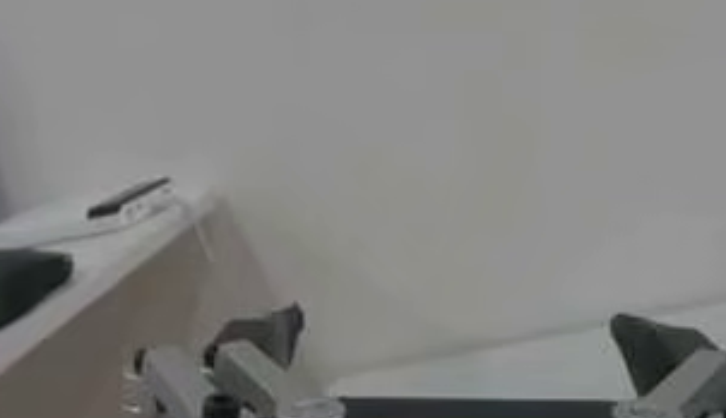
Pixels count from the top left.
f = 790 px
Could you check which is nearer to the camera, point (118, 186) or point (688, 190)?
Point (688, 190)
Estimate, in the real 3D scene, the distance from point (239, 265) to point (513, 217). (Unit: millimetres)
Roughly 263 millimeters
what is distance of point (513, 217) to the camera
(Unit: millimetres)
Roughly 696 millimeters
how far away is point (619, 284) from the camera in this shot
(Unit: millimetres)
Roughly 691 millimeters
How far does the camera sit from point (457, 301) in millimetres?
Roughly 729 millimeters
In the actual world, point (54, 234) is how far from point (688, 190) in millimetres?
Roughly 533 millimeters
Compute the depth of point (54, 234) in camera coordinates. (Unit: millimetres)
Roughly 680 millimeters
